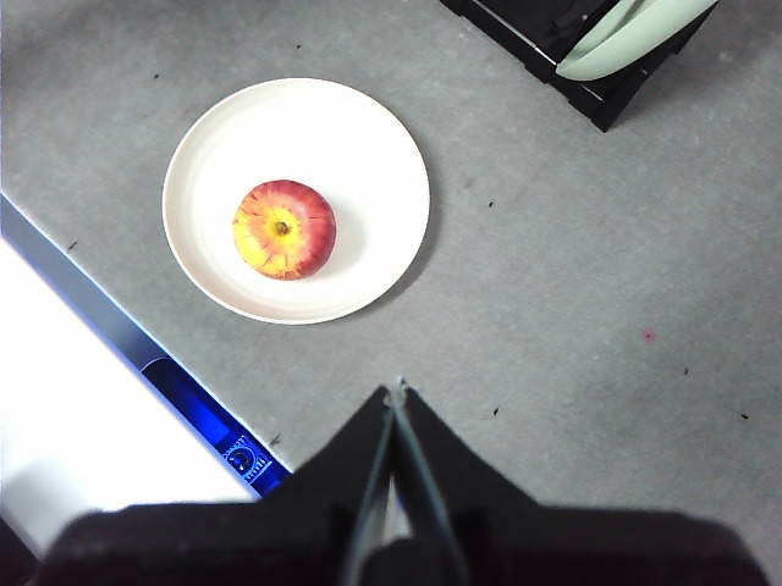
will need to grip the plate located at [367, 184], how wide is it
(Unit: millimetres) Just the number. 200
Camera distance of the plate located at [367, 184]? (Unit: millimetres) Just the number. 443
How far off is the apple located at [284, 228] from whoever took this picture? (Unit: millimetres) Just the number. 374
